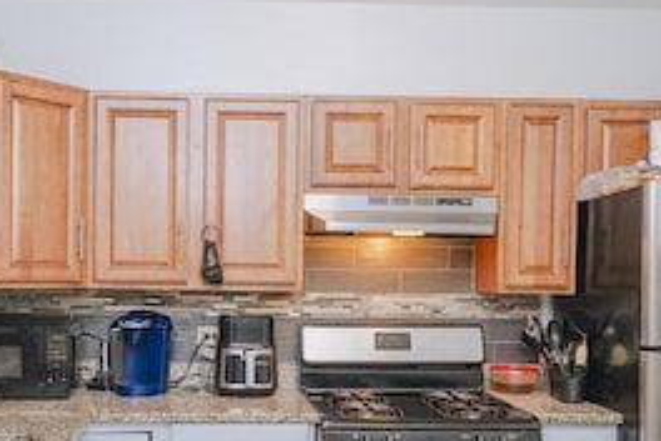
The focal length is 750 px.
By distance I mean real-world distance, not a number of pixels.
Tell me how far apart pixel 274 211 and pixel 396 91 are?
731mm

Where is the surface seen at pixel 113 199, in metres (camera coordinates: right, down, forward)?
(-0.81, -0.08, 2.72)

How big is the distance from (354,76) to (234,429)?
4.84 ft

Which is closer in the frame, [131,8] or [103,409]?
[103,409]

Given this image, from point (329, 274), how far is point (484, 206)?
68 centimetres

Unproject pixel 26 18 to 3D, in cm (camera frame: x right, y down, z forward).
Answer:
(-119, -78, 288)

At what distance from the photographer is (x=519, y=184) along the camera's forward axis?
9.84 ft

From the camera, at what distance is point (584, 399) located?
2.87 meters

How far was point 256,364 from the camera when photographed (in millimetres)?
2791

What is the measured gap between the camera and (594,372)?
9.39 ft

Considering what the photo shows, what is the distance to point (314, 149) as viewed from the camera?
2.89m

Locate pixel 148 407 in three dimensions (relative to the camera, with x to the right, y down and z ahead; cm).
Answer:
(-64, 66, 252)

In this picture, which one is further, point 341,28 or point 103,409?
point 341,28

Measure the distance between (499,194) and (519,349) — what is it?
73 cm

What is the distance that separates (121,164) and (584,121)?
1752 mm

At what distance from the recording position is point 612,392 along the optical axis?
2737 millimetres

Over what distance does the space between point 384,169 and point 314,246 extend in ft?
1.54

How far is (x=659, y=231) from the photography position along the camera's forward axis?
2.57 meters

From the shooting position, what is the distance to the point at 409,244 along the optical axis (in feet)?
10.6

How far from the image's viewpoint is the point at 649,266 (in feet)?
8.44

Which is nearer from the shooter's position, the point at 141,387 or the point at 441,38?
the point at 141,387
